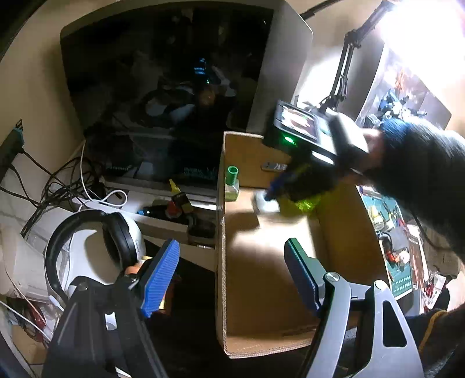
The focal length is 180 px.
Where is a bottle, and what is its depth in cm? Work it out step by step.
Location: (231, 181)
Edge pixels: (231, 165), (231, 201)
Apparent size = 201 - 165 = 36 px
True size: about 8.3 cm
Depth = focal length * true size / apparent size = 180 * 8.3 / 36 = 41.5 cm
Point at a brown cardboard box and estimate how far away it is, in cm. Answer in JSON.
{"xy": [262, 315], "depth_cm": 27.9}
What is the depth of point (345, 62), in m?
0.316
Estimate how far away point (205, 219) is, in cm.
44.3
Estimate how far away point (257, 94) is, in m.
0.272
